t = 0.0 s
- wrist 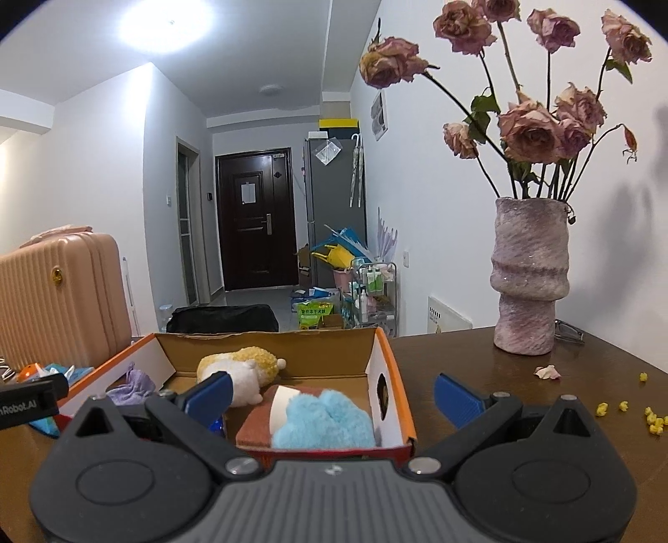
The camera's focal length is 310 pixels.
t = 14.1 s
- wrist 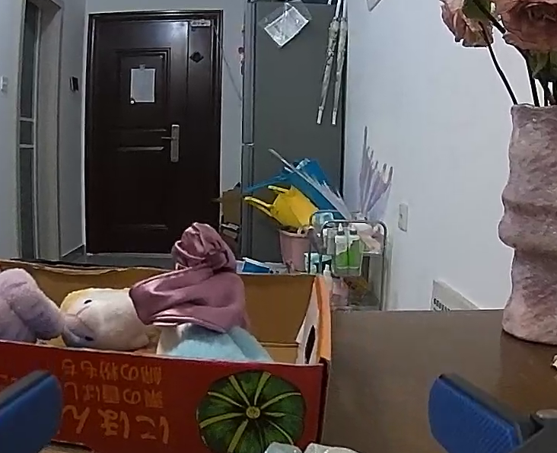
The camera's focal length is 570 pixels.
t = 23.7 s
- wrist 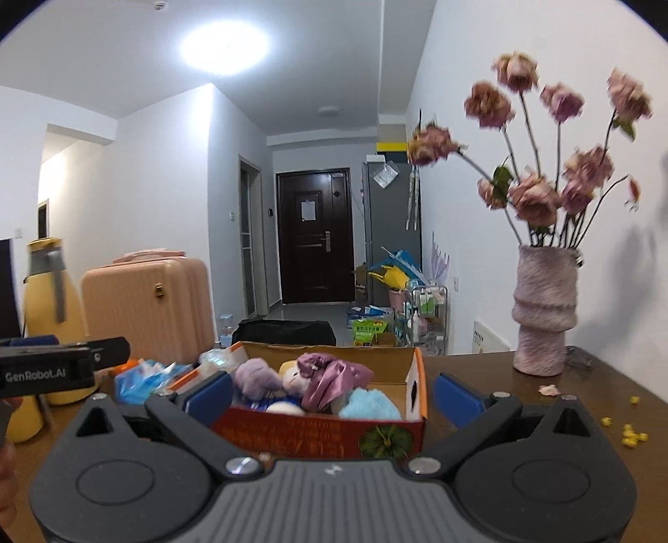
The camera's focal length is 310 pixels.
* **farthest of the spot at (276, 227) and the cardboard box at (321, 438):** the spot at (276, 227)
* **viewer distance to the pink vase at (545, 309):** 0.45 m
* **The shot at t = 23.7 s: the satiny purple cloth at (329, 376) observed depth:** 0.37 m
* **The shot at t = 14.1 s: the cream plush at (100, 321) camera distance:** 0.39 m
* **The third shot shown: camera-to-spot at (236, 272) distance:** 3.36 m
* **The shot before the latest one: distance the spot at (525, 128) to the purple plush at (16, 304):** 0.49 m
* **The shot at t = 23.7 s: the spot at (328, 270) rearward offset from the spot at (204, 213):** 2.24 m
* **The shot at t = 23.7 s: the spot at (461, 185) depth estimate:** 1.58 m
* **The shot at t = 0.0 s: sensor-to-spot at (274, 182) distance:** 4.37 m
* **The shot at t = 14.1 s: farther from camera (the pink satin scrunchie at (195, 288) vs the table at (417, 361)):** the table
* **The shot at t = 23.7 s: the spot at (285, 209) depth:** 4.74 m
